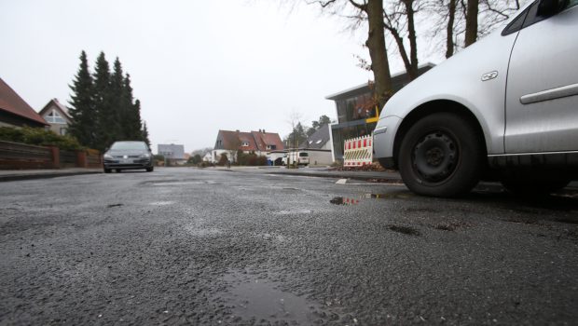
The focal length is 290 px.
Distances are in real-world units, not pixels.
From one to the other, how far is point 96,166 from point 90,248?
23.6m

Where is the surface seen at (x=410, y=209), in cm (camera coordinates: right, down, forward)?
(103, 39, 245)

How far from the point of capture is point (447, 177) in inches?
118

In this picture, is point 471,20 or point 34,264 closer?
point 34,264

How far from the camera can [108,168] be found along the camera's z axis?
1145 cm

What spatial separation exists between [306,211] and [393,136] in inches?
66.4

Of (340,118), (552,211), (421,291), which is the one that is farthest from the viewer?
(340,118)

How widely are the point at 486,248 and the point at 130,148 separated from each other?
43.9ft

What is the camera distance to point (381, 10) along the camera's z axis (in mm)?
9453

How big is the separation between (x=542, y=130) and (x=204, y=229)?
2711 millimetres

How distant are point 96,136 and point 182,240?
4711cm

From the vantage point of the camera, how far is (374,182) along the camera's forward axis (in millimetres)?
5727

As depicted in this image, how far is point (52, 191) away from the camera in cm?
418

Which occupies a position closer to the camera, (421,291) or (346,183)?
(421,291)

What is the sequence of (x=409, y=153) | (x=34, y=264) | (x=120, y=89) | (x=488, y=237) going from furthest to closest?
(x=120, y=89) > (x=409, y=153) > (x=488, y=237) > (x=34, y=264)

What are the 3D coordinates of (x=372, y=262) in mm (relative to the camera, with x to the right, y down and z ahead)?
(347, 413, 1197)

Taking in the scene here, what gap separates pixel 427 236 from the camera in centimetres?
159

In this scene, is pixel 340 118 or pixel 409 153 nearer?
pixel 409 153

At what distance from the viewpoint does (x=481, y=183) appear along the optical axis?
16.0 ft

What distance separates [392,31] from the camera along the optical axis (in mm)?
13305

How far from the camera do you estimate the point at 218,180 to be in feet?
21.8

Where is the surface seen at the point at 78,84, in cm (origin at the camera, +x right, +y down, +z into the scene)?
(-2945, -1103, 4028)

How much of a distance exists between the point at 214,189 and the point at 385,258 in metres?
3.41
